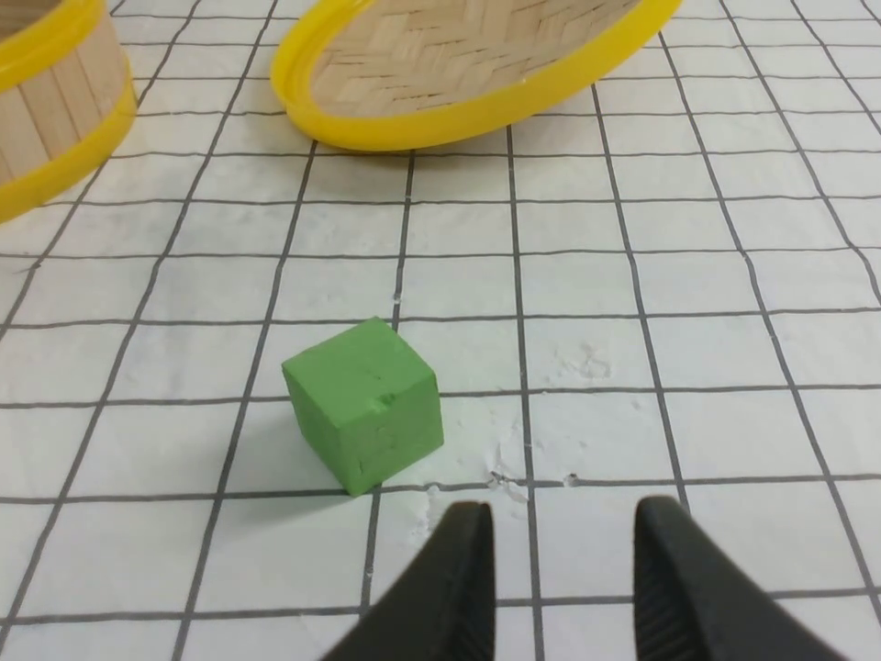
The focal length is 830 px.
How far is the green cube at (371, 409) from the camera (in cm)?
26.0
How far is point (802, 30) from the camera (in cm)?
51.2
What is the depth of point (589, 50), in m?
0.35
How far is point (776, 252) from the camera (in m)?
0.35
